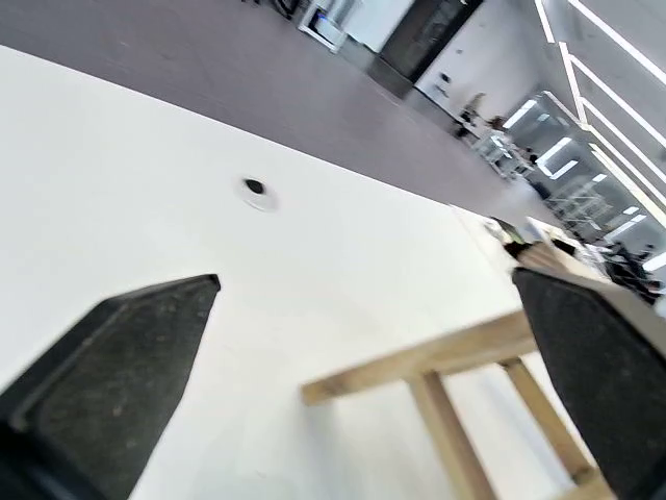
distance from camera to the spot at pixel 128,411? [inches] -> approximately 2.4 inches
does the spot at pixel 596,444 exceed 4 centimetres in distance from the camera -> yes
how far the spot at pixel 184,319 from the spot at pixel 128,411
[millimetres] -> approximately 26 millimetres
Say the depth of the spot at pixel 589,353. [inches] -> approximately 2.6 inches
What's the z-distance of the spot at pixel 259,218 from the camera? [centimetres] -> approximately 41.7 centimetres
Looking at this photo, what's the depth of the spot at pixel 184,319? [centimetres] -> approximately 8.3 centimetres
